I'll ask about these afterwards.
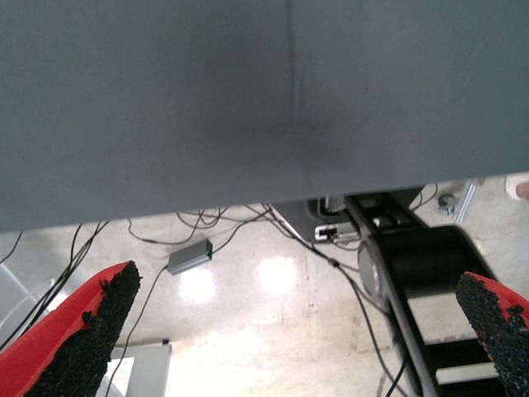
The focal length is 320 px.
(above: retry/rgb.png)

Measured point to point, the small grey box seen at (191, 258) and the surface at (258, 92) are 124 cm apart.
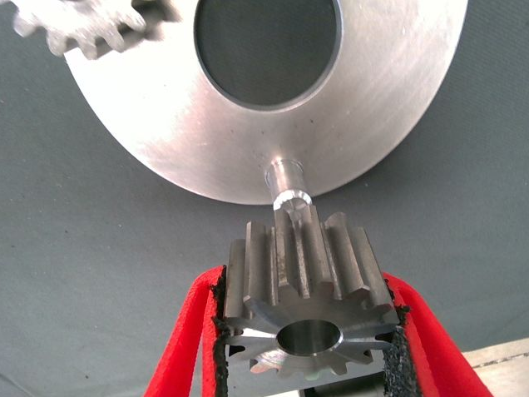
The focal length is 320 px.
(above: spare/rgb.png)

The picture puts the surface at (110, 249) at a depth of 16 cm.
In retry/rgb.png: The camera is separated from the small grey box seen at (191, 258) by 136 cm.
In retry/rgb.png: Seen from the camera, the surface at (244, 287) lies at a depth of 159 cm.
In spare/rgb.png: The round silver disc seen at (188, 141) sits 13 cm from the camera.
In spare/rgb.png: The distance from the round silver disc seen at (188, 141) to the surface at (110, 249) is 8 cm.
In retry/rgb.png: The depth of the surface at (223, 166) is 23 cm.
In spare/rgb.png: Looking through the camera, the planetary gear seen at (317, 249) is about 7 cm away.
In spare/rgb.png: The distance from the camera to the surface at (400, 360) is 7 cm.
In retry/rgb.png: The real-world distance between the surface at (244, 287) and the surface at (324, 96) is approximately 148 cm.
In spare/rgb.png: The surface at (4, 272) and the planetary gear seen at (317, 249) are 17 cm apart.
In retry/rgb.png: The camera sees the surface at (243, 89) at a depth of 20 cm.
